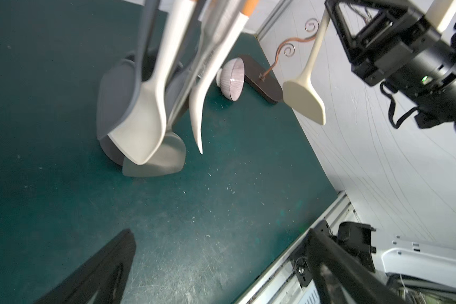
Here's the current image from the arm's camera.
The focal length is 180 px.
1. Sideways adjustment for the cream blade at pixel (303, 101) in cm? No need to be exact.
14 right
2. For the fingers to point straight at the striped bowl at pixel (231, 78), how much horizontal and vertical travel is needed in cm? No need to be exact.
3 right, 1 up
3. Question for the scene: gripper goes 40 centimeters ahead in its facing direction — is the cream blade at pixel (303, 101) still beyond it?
no
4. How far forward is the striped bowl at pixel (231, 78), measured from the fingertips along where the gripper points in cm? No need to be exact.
44
